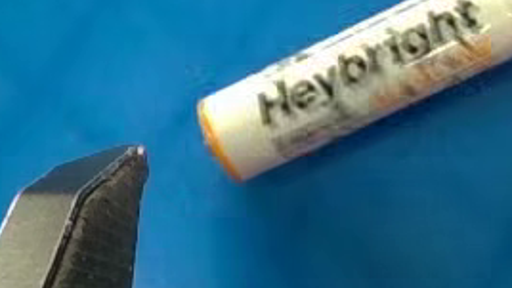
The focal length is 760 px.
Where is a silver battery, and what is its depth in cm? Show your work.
Location: (371, 69)
Edges: (347, 29), (389, 115)
Size in the image = √((389 - 347)² + (115 - 29)²) = 96 px
Real size ≈ 1.4 cm
Distance from the camera = focal length · real size / size in the image = 760 · 1.4 / 96 = 11.1 cm
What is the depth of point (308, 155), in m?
0.117
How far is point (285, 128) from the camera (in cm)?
10.9
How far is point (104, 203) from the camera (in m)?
0.082
